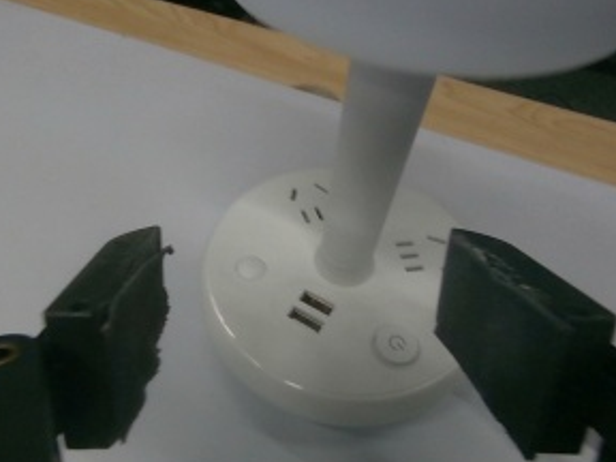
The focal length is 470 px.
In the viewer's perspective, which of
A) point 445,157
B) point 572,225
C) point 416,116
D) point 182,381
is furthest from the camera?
point 445,157

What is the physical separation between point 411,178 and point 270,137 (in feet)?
0.287

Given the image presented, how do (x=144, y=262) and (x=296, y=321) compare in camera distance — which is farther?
(x=296, y=321)

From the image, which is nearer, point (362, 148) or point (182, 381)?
point (362, 148)

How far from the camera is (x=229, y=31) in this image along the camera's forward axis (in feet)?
1.325

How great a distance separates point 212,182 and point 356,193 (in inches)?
5.01

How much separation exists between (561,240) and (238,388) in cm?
18.1

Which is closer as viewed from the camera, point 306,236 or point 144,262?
point 144,262

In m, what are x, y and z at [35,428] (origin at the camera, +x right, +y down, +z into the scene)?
(-0.031, 0.022, 0.049)

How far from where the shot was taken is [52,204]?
23.8 centimetres

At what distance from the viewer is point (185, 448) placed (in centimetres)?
17.0

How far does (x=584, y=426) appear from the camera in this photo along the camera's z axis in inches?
2.98

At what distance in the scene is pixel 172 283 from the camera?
21.5cm

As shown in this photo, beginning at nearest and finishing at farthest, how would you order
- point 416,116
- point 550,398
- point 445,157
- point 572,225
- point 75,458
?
point 550,398, point 416,116, point 75,458, point 572,225, point 445,157

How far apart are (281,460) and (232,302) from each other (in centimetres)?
6.1

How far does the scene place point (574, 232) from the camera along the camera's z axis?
0.845ft

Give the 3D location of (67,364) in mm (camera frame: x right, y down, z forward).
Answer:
(-36, 20, 65)

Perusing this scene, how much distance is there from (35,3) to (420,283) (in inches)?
17.24

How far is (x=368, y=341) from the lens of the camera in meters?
0.173

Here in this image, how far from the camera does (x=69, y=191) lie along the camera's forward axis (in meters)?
0.245

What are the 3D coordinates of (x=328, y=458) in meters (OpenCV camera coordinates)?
(0.007, 0.085, 0.174)

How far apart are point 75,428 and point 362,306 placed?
12.6cm

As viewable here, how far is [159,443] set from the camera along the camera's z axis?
170mm
